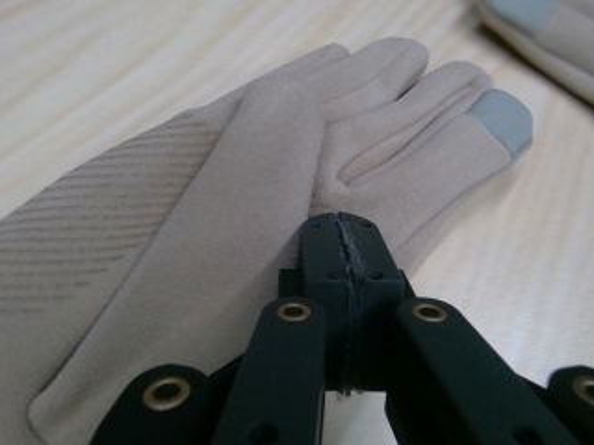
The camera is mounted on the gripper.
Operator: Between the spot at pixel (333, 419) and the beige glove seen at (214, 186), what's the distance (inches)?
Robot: 2.5 inches
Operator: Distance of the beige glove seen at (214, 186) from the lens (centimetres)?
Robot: 10.3 centimetres
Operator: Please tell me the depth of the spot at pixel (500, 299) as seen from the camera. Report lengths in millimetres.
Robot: 123 millimetres
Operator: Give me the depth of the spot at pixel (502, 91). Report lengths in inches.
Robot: 6.2 inches
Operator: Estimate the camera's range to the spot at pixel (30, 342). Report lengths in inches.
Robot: 3.3 inches
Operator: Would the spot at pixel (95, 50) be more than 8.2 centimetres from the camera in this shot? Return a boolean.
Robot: True
